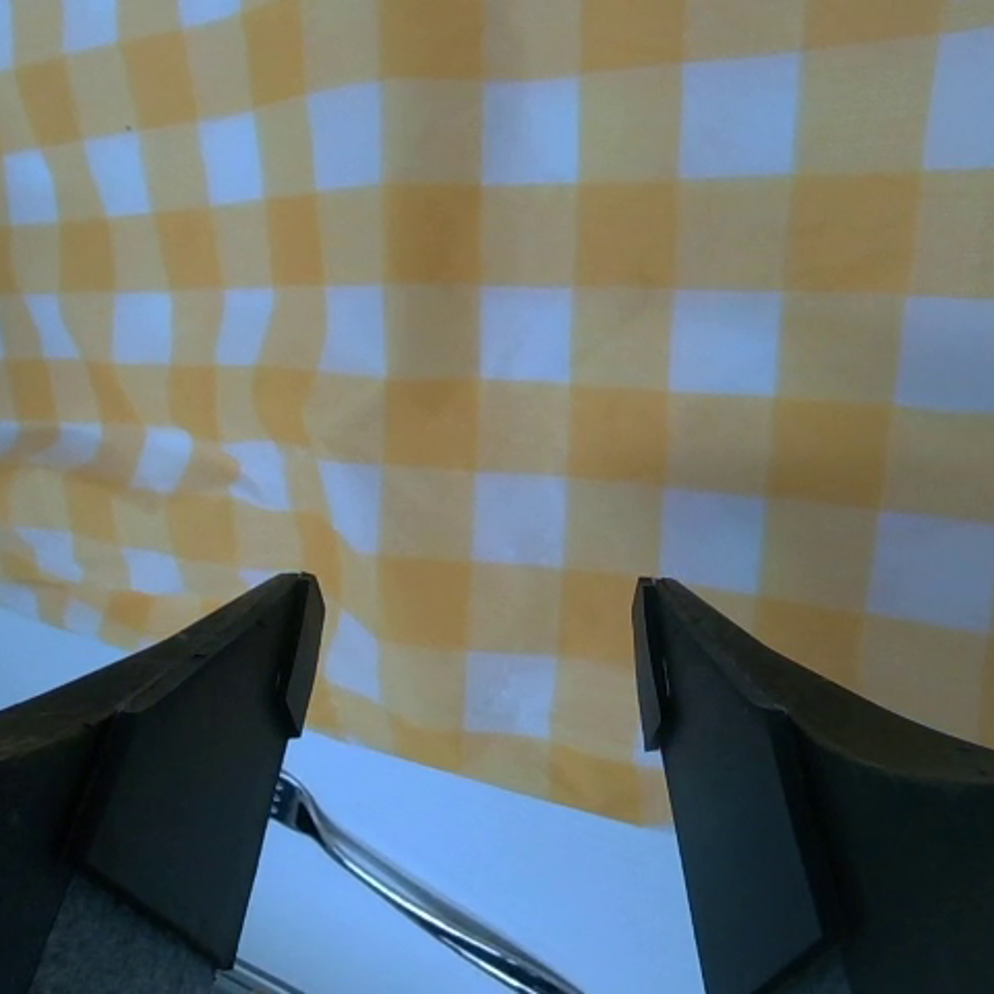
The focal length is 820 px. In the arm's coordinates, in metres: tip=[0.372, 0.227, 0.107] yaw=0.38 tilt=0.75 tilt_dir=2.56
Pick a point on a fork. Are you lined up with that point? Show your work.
Fork: pixel (295, 808)
Where the gripper would land if lowered vertically: (627, 490)
Gap right in the picture: about -0.142 m
Gap up in the picture: about -0.159 m
Picture right, in the arm's axes = (cos(yaw), sin(yaw)) = (cos(0.38), sin(0.38)) = (0.929, 0.371)
Picture up, in the arm's axes = (-sin(yaw), cos(yaw)) = (-0.371, 0.929)
Move = gap right * picture right + gap up * picture up = -0.142 * (0.929, 0.371) + (-0.159) * (-0.371, 0.929) = (-0.073, -0.200) m
Goal = tip + move = (0.372, 0.227) + (-0.073, -0.200) = (0.299, 0.027) m
Distance to move = sqrt((-0.073)^2 + (-0.200)^2) = 0.213 m
Lined up (within 0.02 m)? 0.213 >= 0.02, so no
